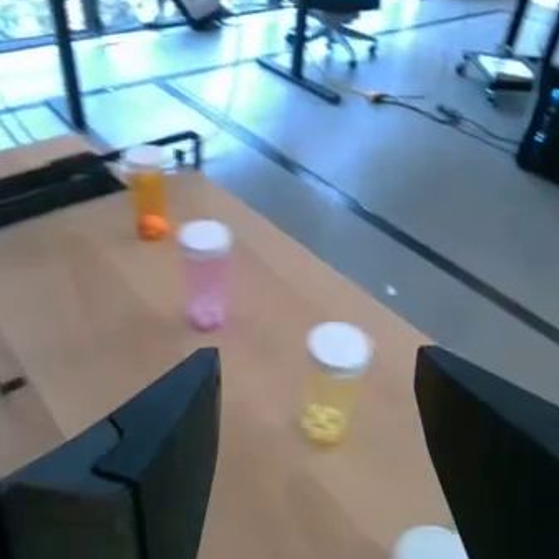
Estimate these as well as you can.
What is the forward (approach-axis) distance from the jaw tips to the yellow bottle at (340, 344) (centimetres)?
10.6 cm.
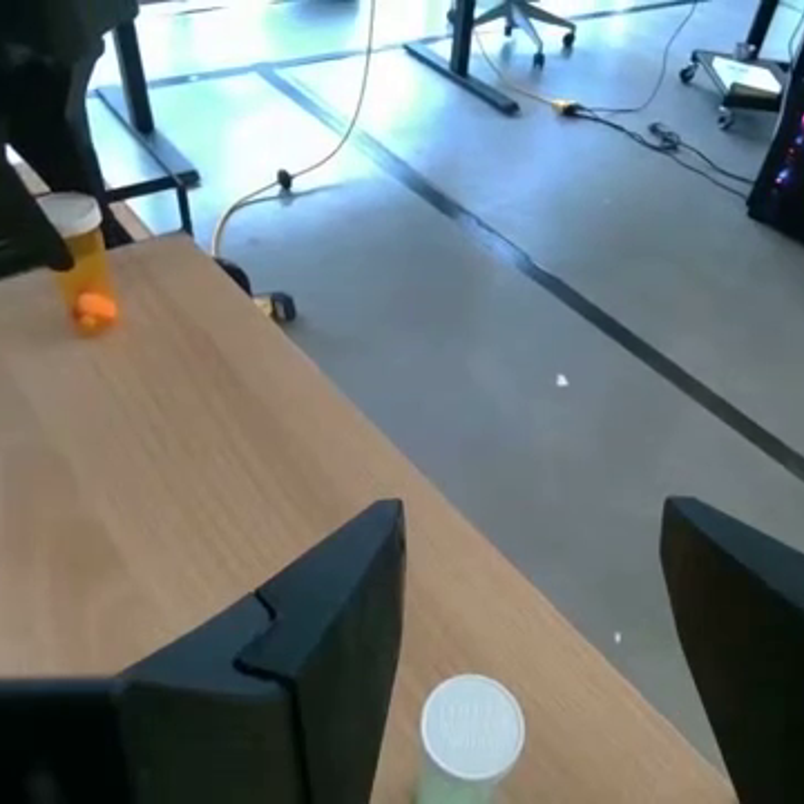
What is the forward (approach-axis) distance from the jaw tips to the yellow bottle at (72, 211) (centimetres)?
23.5 cm.
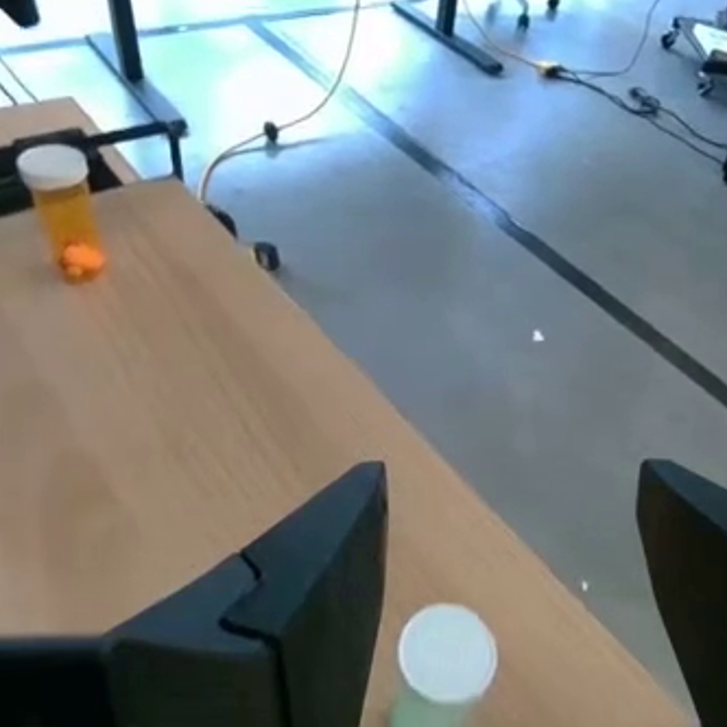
What is the forward (approach-axis) distance from the jaw tips to the yellow bottle at (53, 167) (centimetres)?
22.3 cm.
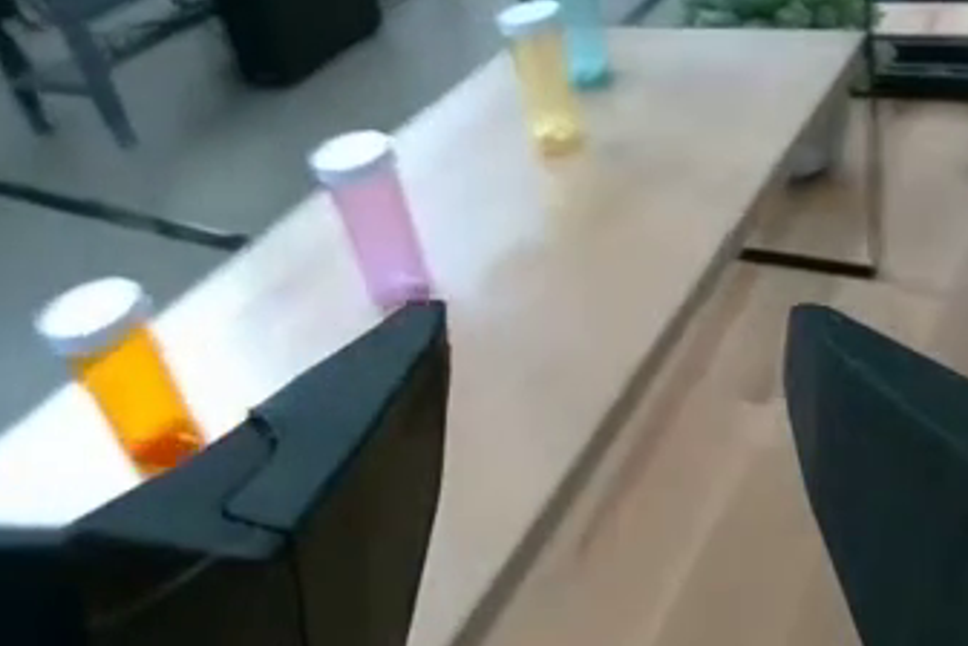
What is the forward (approach-axis) distance from the jaw tips to the pink bottle at (355, 160) (centimetres)?
19.2 cm.
